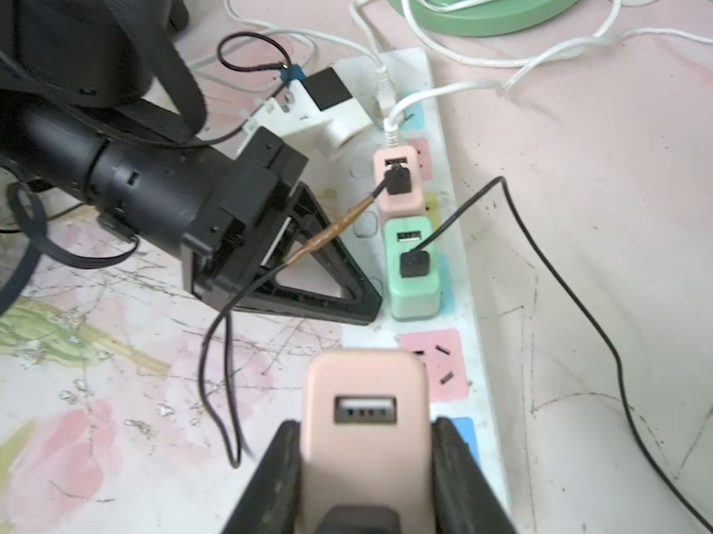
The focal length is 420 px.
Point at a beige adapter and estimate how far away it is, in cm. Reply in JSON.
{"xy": [364, 424], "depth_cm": 8.4}
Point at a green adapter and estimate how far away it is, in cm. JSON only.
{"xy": [415, 286], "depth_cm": 20.5}
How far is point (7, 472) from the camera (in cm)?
26.4
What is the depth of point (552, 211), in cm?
29.3
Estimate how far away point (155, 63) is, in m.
0.174
